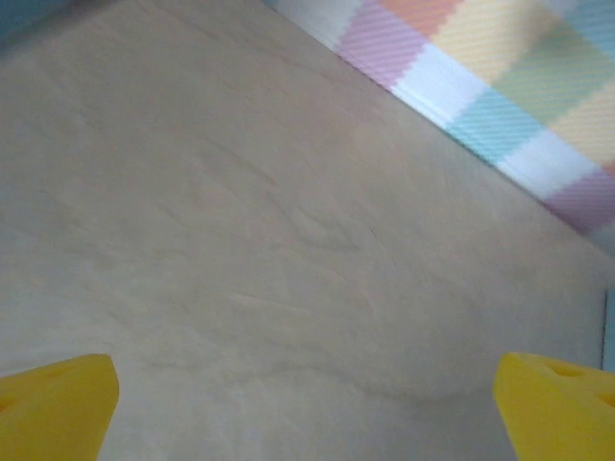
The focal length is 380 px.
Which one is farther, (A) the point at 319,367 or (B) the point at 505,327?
(B) the point at 505,327

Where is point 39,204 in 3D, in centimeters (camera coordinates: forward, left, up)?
(25.5, 17.9, 1.9)

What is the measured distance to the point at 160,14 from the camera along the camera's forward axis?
0.380 metres

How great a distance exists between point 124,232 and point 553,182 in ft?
1.685

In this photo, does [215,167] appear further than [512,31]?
No

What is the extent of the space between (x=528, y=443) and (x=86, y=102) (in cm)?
34.9

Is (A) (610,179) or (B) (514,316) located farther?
(A) (610,179)

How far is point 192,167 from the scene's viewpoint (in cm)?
31.6

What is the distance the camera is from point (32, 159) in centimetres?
26.6

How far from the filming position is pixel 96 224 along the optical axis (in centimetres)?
26.4

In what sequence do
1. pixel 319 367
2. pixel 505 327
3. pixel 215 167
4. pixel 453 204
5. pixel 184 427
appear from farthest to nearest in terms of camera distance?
pixel 453 204 → pixel 505 327 → pixel 215 167 → pixel 319 367 → pixel 184 427

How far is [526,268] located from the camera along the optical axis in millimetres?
438

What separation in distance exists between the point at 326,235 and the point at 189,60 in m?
0.218

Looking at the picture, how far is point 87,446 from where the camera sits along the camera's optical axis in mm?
83

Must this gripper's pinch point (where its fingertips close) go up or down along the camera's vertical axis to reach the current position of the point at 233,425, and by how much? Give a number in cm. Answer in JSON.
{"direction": "down", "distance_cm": 9.1}

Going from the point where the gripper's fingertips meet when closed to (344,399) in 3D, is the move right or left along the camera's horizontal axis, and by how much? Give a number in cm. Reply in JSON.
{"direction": "right", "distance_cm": 3.1}

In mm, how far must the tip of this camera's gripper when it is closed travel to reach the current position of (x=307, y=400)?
197

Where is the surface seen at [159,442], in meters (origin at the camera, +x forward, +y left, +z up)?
(0.223, 0.085, -0.126)

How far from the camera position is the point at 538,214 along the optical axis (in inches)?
19.64

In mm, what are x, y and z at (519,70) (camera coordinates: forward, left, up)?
(409, -238, 177)

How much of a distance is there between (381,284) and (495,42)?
0.948ft

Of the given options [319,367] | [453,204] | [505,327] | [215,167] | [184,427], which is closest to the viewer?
[184,427]

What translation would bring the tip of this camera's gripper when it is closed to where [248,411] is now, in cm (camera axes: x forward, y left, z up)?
(15.8, 3.7, -8.5)

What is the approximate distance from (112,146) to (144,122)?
0.120 ft

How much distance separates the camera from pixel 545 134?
0.450 meters

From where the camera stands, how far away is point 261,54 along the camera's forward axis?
0.416 meters

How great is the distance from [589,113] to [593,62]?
59 millimetres
